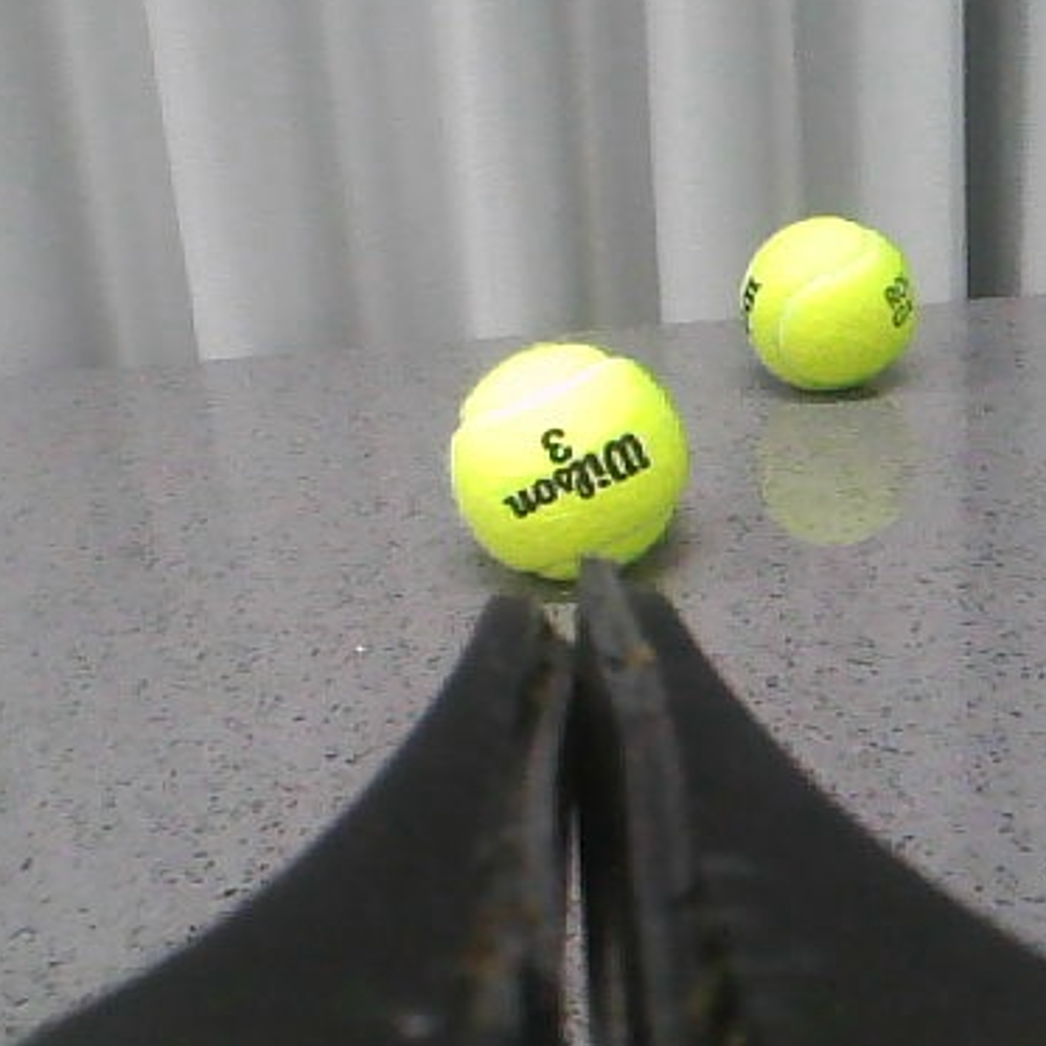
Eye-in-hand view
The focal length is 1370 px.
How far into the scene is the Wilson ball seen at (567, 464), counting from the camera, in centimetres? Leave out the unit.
37

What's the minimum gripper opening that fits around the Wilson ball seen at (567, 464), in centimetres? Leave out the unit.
7

